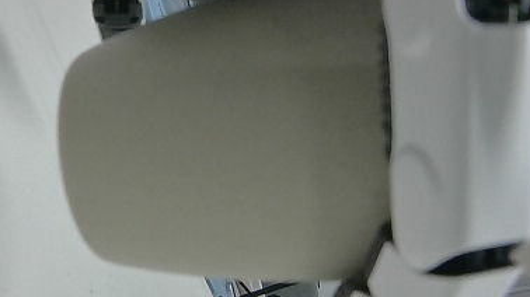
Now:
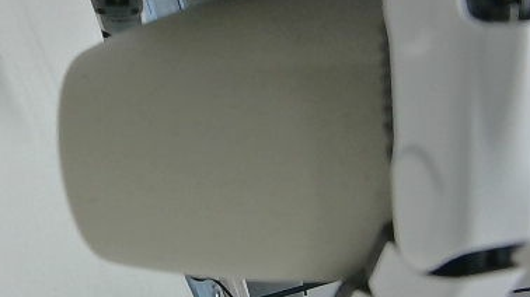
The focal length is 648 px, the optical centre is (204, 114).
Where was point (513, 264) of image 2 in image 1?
on the gripper
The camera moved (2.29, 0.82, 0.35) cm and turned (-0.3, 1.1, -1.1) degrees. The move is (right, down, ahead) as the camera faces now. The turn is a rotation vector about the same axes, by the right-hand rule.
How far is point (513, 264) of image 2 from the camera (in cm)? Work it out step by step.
In image 1: it moves with the camera, so can't triangulate
Depth ~ 8.3 cm
